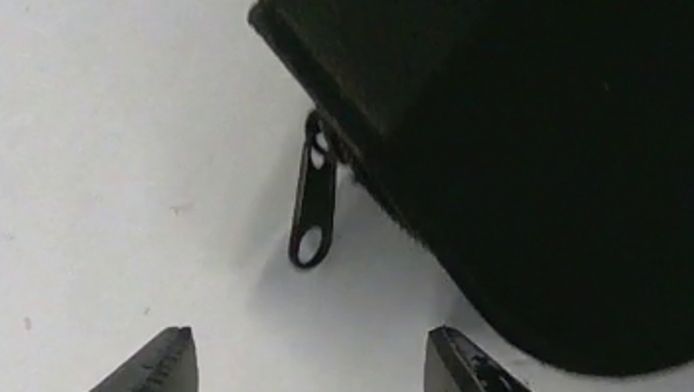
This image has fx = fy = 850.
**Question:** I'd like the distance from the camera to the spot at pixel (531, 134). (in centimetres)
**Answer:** Looks like 15cm.

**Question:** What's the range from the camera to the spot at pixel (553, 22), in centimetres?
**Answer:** 14cm from the camera.

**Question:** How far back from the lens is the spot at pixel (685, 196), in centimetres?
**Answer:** 14cm, roughly.

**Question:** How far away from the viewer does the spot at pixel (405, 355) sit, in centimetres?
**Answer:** The camera is 16cm from the spot at pixel (405, 355).

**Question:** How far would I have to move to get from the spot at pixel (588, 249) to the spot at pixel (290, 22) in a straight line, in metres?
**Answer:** Straight line: 0.06m.

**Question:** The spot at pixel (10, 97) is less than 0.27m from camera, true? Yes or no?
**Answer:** Yes.

